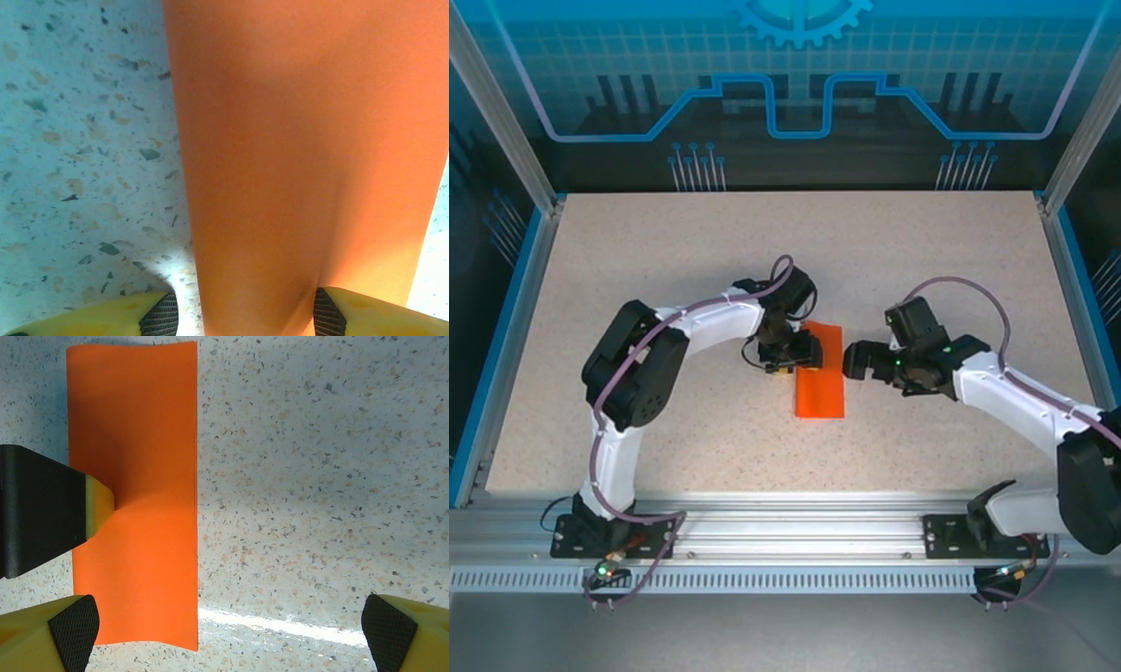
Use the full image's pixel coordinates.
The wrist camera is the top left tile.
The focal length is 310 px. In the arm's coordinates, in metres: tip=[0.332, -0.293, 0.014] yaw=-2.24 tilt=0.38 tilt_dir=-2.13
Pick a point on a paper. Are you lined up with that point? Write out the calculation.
Paper: pixel (303, 155)
Where the gripper would land: (242, 301)
Offset right in the picture ≈ 0.018 m
Offset up in the picture ≈ 0.043 m
Picture right, in the arm's axes = (cos(yaw), sin(yaw)) = (cos(-2.24), sin(-2.24)) = (-0.620, -0.784)
Picture up, in the arm's axes = (-sin(yaw), cos(yaw)) = (0.784, -0.620)
Move = offset right · picture right + offset up · picture up = 0.018 · (-0.620, -0.784) + 0.043 · (0.784, -0.620) = (0.023, -0.041) m
New position = tip + move = (0.332, -0.293) + (0.023, -0.041) = (0.355, -0.334) m
Length of the move = √(0.023² + (-0.041)²) = 0.047 m
Lined up (within 0.02 m)? 0.047 ≥ 0.02, so no
